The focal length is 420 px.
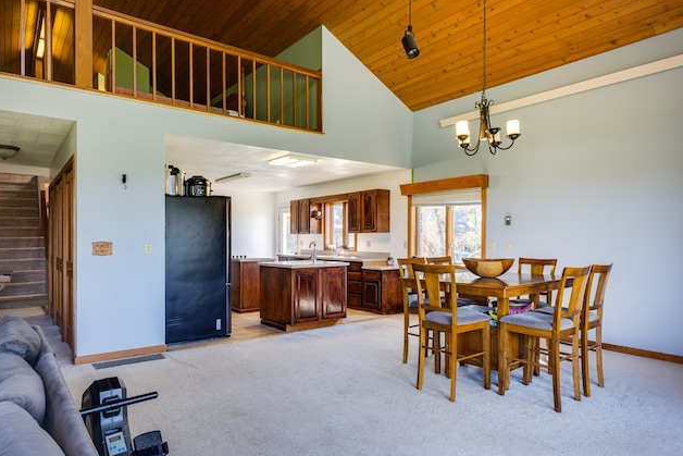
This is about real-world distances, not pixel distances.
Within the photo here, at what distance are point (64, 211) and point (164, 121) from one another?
1.62 m

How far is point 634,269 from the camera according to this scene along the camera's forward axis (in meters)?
4.49

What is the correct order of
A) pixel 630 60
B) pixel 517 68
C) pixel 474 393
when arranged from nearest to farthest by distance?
1. pixel 474 393
2. pixel 630 60
3. pixel 517 68

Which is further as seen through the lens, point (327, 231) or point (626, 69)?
point (327, 231)

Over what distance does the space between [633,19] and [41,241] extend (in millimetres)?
9696

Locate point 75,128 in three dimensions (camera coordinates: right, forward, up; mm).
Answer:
(-2613, 4171, 972)

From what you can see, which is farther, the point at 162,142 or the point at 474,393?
the point at 162,142

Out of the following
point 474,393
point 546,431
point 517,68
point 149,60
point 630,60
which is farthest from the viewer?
point 149,60

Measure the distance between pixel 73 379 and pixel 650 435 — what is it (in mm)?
4362

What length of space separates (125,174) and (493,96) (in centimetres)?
473

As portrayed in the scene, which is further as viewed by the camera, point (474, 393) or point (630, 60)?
point (630, 60)

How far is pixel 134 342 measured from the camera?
4.43 meters

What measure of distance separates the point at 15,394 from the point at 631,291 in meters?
5.21

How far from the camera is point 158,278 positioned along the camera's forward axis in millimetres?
4578

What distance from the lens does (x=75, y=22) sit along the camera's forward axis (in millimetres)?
4109

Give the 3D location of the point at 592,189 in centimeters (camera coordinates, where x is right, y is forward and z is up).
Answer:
(286, 482, 43)

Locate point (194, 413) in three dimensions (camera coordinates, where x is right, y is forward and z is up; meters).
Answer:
(-1.04, 2.99, -1.30)

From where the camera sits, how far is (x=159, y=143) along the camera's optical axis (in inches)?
180

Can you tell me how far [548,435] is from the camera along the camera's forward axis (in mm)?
2618

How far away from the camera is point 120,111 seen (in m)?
4.34

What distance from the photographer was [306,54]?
649 centimetres

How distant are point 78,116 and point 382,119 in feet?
13.7

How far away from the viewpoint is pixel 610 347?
15.3 feet
